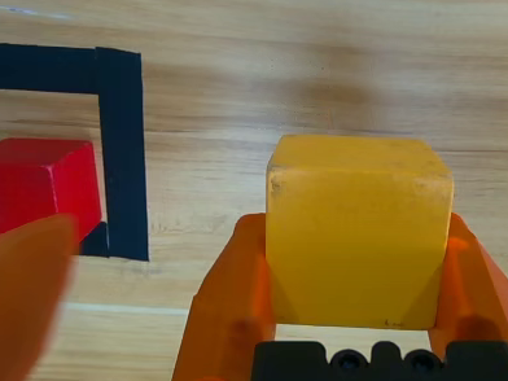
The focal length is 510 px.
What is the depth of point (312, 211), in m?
0.118
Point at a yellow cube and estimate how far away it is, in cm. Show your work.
Pixel: (358, 205)
Edge pixels: (267, 229), (445, 234)
Apparent span = √((445 − 267)² + (234 − 229)²) = 178 px
Real span ≈ 4.2 cm
Depth = focal length × real span / apparent span = 510 × 4.2 / 178 = 12.0 cm
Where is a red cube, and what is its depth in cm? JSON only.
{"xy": [14, 182], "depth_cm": 20.0}
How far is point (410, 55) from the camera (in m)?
0.225
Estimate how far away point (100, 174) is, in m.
0.241
